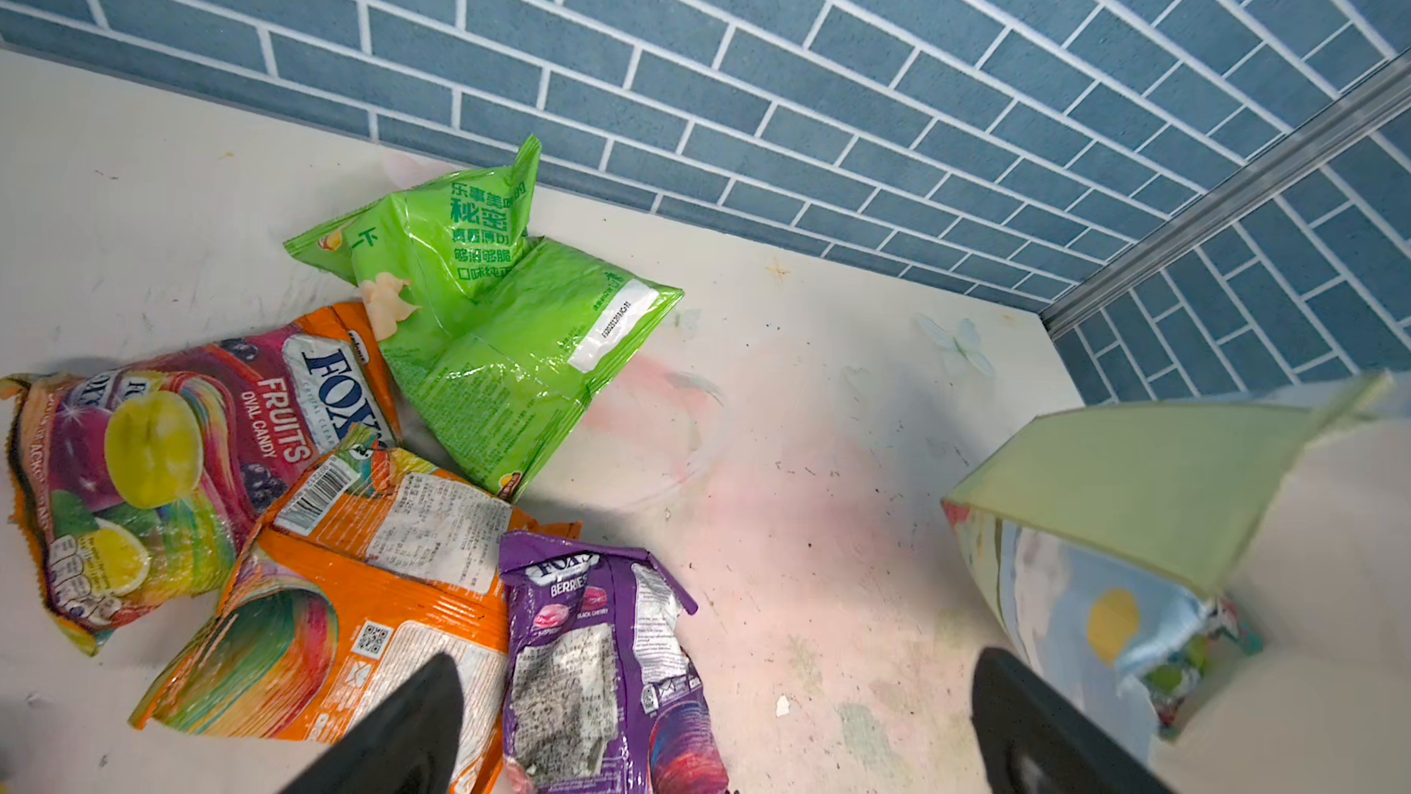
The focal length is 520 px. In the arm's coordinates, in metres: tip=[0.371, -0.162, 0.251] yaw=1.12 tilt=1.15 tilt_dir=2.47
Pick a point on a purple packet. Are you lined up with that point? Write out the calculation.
Purple packet: pixel (588, 654)
Where the gripper would land if lowered straight down: (525, 724)
Error right in the picture: about 0.022 m
Error up in the picture: about 0.027 m
Picture right, in the arm's axes = (cos(yaw), sin(yaw)) = (cos(1.12), sin(1.12)) = (0.436, 0.900)
Picture up, in the arm's axes = (-sin(yaw), cos(yaw)) = (-0.900, 0.436)
Move = error right * picture right + error up * picture up = 0.022 * (0.436, 0.900) + 0.027 * (-0.900, 0.436) = (-0.015, 0.032) m
New position = tip + move = (0.371, -0.162) + (-0.015, 0.032) = (0.356, -0.130) m
Length of the move = sqrt((-0.015)^2 + 0.032^2) = 0.035 m
Lined up (within 0.02 m)? 0.035 >= 0.02, so no
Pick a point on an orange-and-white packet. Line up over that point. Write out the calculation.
Orange-and-white packet: pixel (370, 573)
Where the gripper would land if lowered straight down: (525, 724)
Error right in the picture: about -0.081 m
Error up in the picture: about 0.052 m
Picture right, in the arm's axes = (cos(yaw), sin(yaw)) = (cos(1.12), sin(1.12)) = (0.436, 0.900)
Picture up, in the arm's axes = (-sin(yaw), cos(yaw)) = (-0.900, 0.436)
Move = error right * picture right + error up * picture up = -0.081 * (0.436, 0.900) + 0.052 * (-0.900, 0.436) = (-0.082, -0.050) m
New position = tip + move = (0.371, -0.162) + (-0.082, -0.050) = (0.289, -0.212) m
Length of the move = sqrt((-0.082)^2 + (-0.050)^2) = 0.096 m
Lined up to begin with (within 0.02 m)? 0.096 >= 0.02, so no
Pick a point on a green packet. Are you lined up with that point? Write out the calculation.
Green packet: pixel (490, 316)
Where the gripper would land if lowered straight down: (525, 724)
Error right in the picture: about -0.063 m
Error up in the picture: about 0.179 m
Picture right, in the arm's axes = (cos(yaw), sin(yaw)) = (cos(1.12), sin(1.12)) = (0.436, 0.900)
Picture up, in the arm's axes = (-sin(yaw), cos(yaw)) = (-0.900, 0.436)
Move = error right * picture right + error up * picture up = -0.063 * (0.436, 0.900) + 0.179 * (-0.900, 0.436) = (-0.189, 0.021) m
New position = tip + move = (0.371, -0.162) + (-0.189, 0.021) = (0.182, -0.141) m
Length of the move = sqrt((-0.189)^2 + 0.021^2) = 0.190 m
Lined up (within 0.02 m)? 0.190 >= 0.02, so no
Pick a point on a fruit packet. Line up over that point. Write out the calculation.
Fruit packet: pixel (169, 462)
Where the gripper would land if lowered straight down: (525, 724)
Error right in the picture: about -0.172 m
Error up in the picture: about 0.088 m
Picture right, in the arm's axes = (cos(yaw), sin(yaw)) = (cos(1.12), sin(1.12)) = (0.436, 0.900)
Picture up, in the arm's axes = (-sin(yaw), cos(yaw)) = (-0.900, 0.436)
Move = error right * picture right + error up * picture up = -0.172 * (0.436, 0.900) + 0.088 * (-0.900, 0.436) = (-0.154, -0.116) m
New position = tip + move = (0.371, -0.162) + (-0.154, -0.116) = (0.217, -0.278) m
Length of the move = sqrt((-0.154)^2 + (-0.116)^2) = 0.193 m
Lined up to begin with (within 0.02 m)? 0.193 >= 0.02, so no
